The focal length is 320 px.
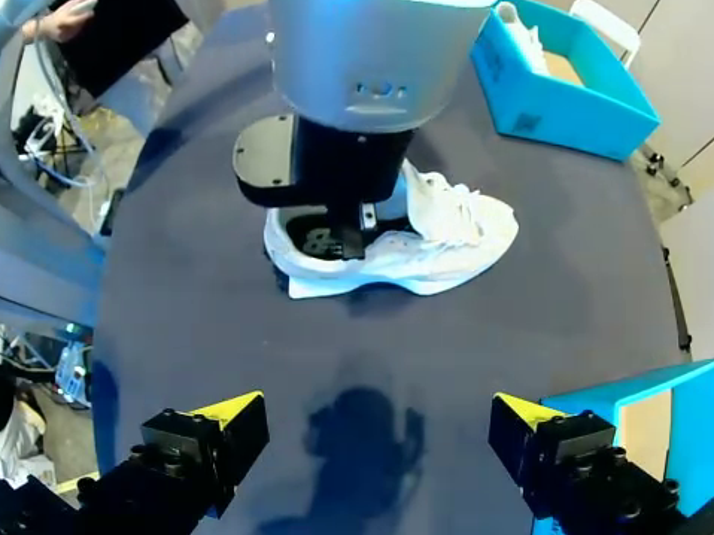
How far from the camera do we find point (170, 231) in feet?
1.330

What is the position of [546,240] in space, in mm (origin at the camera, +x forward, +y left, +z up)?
(385, -266, 41)

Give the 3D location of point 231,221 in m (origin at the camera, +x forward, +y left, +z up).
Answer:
(0.406, 0.173, 0.065)

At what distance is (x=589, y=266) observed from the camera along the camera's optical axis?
1.219 ft

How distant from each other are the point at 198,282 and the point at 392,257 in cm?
25.9

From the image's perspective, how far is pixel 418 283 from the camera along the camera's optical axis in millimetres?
347

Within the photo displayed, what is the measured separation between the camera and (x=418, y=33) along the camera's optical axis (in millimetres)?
88

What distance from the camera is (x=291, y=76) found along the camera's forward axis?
119 millimetres

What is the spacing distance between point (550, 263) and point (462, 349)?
180mm

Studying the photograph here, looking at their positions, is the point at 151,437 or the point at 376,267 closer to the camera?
the point at 151,437

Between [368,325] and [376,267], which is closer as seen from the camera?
[376,267]

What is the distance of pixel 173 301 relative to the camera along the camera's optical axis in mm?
371

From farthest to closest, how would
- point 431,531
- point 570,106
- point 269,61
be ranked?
point 269,61 → point 570,106 → point 431,531

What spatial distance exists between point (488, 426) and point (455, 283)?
0.583ft

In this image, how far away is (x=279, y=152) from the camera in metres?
0.200

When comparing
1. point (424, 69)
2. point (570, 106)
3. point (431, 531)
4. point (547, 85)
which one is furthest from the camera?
point (570, 106)

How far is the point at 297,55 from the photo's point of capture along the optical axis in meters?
0.107

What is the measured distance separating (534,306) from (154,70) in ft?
3.694

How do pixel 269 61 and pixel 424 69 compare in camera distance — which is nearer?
pixel 424 69

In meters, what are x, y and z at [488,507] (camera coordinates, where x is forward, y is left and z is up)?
(0.275, -0.155, -0.292)

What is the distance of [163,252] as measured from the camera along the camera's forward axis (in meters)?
0.395

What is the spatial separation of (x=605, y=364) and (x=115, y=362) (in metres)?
0.707

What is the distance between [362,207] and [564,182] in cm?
39.3
